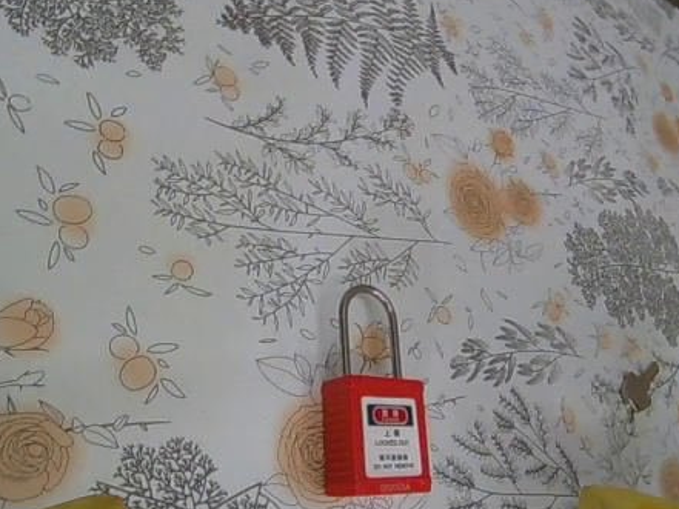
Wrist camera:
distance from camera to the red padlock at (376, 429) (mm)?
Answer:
225
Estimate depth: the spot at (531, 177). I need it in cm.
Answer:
38.0
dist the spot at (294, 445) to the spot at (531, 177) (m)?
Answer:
0.240
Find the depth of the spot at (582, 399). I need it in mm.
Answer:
335
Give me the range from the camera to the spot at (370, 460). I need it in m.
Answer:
0.219
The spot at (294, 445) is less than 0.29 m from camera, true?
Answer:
yes
